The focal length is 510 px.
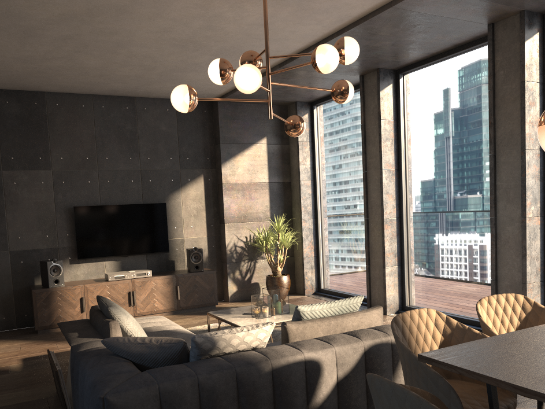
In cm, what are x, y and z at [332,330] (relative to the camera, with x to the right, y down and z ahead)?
(38, 80, 321)

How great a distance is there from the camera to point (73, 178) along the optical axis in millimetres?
6894

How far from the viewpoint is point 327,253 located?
25.9 feet

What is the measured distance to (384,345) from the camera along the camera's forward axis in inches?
121

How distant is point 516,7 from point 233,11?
2.42 metres

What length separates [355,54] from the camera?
3.73 m

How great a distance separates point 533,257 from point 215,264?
457cm

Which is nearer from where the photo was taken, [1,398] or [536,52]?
[1,398]

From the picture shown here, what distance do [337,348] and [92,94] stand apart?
5513 mm

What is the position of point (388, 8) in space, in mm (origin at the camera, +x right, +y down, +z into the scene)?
(970, -1623, 4438)

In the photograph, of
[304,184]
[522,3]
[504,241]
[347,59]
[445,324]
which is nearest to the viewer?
[445,324]

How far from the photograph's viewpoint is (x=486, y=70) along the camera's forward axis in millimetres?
5319

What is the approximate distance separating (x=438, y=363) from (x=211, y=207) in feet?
20.0

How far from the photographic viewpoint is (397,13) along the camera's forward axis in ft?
14.9

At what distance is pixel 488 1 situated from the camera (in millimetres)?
4391

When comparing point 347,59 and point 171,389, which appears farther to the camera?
point 347,59

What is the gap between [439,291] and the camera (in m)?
5.91

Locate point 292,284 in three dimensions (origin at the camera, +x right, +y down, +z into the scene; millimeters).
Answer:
(320, 1300, 8236)

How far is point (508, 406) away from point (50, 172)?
20.3ft

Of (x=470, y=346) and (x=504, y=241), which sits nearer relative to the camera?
(x=470, y=346)

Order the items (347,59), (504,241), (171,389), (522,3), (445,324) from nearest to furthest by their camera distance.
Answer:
(171,389)
(445,324)
(347,59)
(522,3)
(504,241)

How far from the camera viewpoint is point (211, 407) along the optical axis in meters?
2.51

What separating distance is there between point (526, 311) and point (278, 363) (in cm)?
148
